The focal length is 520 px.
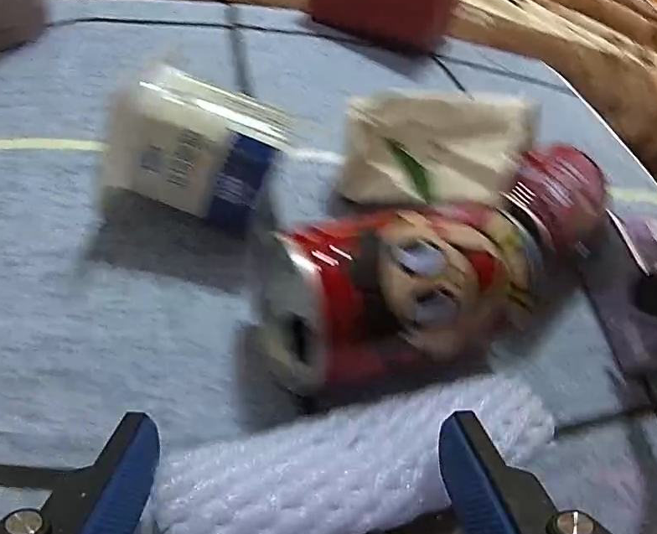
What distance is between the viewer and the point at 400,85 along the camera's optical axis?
0.331 m

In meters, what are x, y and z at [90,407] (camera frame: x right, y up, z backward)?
(-0.069, -0.041, -0.136)

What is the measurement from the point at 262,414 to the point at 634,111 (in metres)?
0.841

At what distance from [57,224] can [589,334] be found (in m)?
0.231

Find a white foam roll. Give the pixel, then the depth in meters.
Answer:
(345, 473), 0.115 meters

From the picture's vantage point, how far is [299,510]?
0.108 metres

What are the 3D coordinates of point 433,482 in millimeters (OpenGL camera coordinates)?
(27, -54, -121)

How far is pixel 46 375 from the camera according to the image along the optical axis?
138 mm

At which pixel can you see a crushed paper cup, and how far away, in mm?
(437,142), 200 mm

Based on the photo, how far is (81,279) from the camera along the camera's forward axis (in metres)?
0.165

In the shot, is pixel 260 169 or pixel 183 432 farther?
pixel 260 169

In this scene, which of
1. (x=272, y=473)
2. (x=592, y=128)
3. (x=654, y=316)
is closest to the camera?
(x=272, y=473)

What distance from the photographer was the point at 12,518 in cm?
6.7

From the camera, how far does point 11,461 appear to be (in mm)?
117

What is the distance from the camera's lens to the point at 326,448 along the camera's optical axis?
119 millimetres

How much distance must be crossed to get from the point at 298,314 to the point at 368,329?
0.020 m

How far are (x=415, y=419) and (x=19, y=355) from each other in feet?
0.394

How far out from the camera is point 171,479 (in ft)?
0.357
